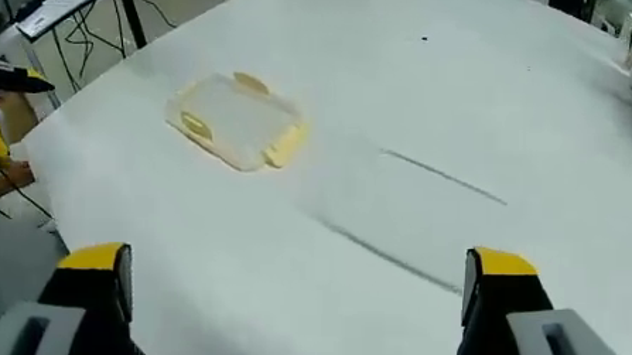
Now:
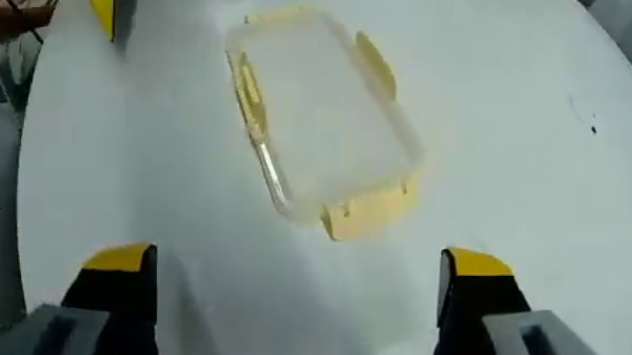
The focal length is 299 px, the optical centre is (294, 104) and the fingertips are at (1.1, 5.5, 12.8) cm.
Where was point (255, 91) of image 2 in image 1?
[198, 122]
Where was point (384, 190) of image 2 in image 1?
[288, 132]
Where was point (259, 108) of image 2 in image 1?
[205, 129]
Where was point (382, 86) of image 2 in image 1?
[258, 92]
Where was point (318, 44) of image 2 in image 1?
[217, 91]
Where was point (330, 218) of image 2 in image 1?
[270, 158]
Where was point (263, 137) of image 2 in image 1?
[214, 145]
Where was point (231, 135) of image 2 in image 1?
[193, 154]
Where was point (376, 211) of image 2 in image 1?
[291, 144]
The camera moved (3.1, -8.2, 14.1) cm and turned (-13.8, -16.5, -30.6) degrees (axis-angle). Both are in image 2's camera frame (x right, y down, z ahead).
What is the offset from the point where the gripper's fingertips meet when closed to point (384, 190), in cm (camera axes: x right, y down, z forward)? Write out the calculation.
Match in image 1: (288, 132)
Lens distortion: small
With the camera's turn undone = (288, 132) rotated by (13.8, 16.5, 30.6) degrees = (378, 78)
Disparity in y = 78 − 190 = -112 px
Pixels from centre = 78 − 104 = -26 px
Depth = (focal length × move down − pixels from centre × move ahead) ÷ disparity = (299 × (-8.2) − (-26) × 14.1) ÷ (-112) = (-2451.8 − (-366.6)) ÷ (-112) = -2085.2 ÷ (-112) = 18.6 cm
Right of the camera ≈ 6.0 cm
Down from the camera ≈ 5.7 cm
Offset = (right, down, depth) − fingertips = (6.0, 5.7, 18.6) − (1.1, 5.5, 12.8) = (4.9, 0.2, 5.8) cm
Would closing now pinch that exact spot? no
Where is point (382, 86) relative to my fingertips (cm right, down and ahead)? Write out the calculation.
Match in image 1: (258, 92)
Lens distortion: small
With the camera's turn undone = (258, 92) rotated by (13.8, 16.5, 30.6) degrees = (373, 26)
Disparity in y = 26 − 86 = -60 px
Pixels from centre = 26 − 104 = -78 px
Depth = (focal length × move down − pixels from centre × move ahead) ÷ disparity = (299 × (-8.2) − (-78) × 14.1) ÷ (-60) = (-2451.8 − (-1099.8)) ÷ (-60) = -1352 ÷ (-60) = 22.5 cm
Right of the camera ≈ 6.9 cm
Down from the camera ≈ -1.4 cm
Offset = (right, down, depth) − fingertips = (6.9, -1.4, 22.5) − (1.1, 5.5, 12.8) = (5.8, -6.9, 9.7) cm
Would closing now pinch that exact spot? no
